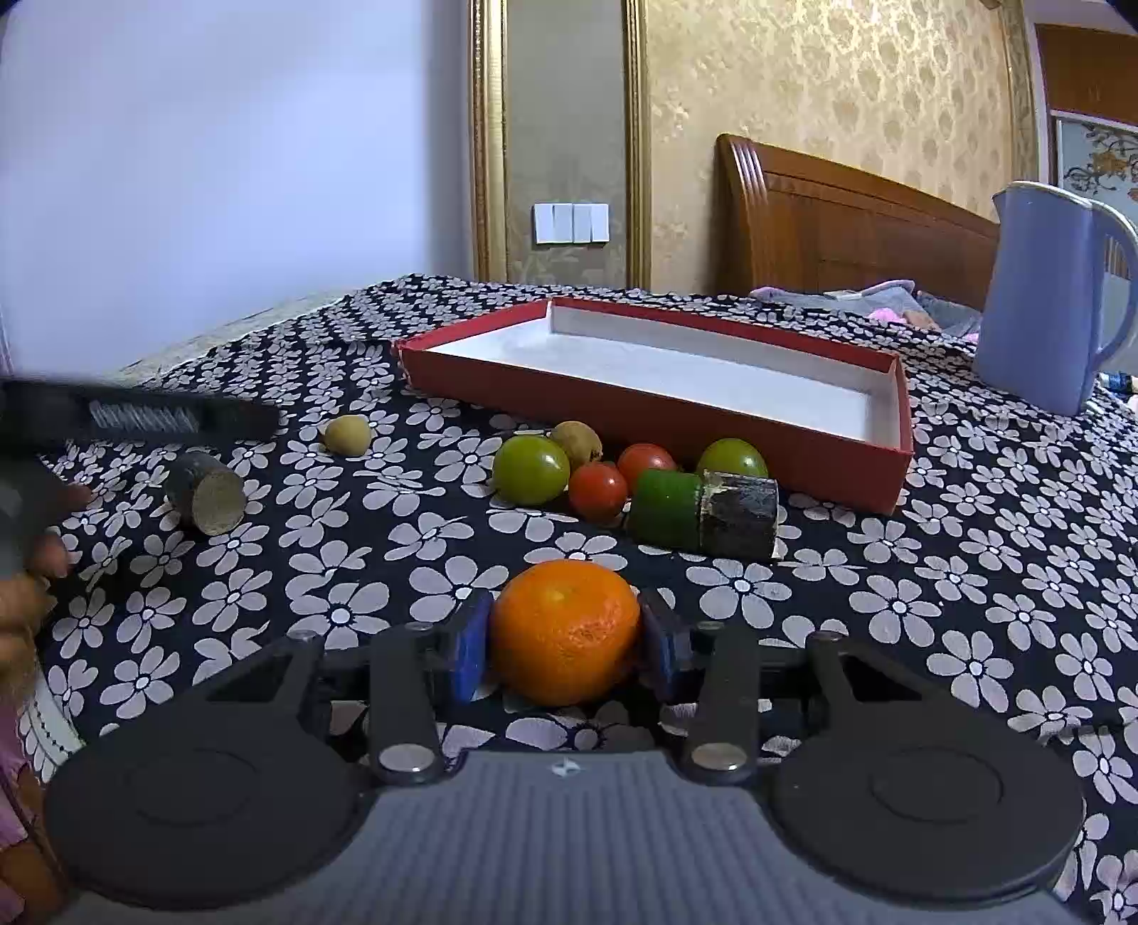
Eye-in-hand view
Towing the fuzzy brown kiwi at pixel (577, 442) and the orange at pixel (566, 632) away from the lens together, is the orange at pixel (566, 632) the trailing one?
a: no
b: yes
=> b
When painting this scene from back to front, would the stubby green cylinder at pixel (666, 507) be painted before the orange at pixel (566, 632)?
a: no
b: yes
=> b
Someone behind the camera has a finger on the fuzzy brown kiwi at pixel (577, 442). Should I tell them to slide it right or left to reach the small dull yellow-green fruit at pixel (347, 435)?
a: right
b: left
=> b
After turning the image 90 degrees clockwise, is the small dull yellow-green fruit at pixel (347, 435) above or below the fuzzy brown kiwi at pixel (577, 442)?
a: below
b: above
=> b
